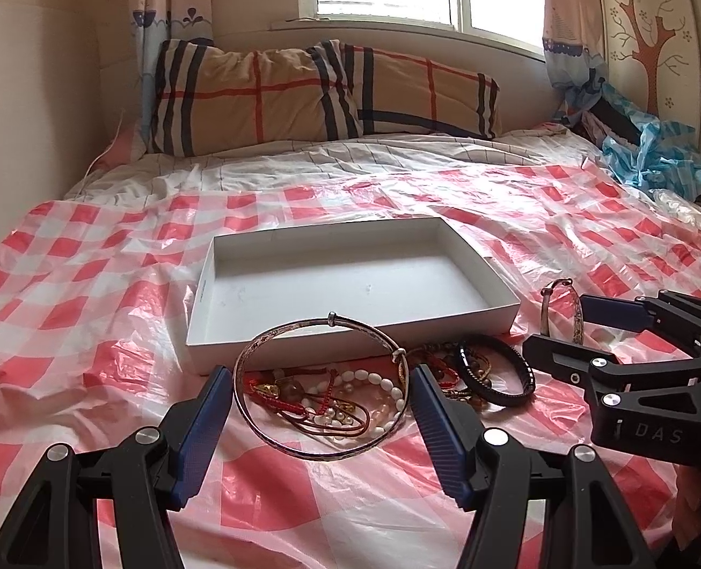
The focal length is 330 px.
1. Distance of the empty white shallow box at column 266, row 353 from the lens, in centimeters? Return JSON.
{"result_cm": 23.9}
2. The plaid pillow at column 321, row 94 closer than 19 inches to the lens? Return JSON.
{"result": false}
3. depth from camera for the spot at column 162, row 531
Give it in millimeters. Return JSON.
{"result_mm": 40}
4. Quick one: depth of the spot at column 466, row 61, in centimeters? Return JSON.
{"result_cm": 101.9}
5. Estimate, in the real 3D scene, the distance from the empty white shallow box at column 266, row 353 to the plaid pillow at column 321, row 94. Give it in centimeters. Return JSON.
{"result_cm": 87.7}
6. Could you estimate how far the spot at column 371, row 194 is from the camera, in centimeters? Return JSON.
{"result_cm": 59.3}
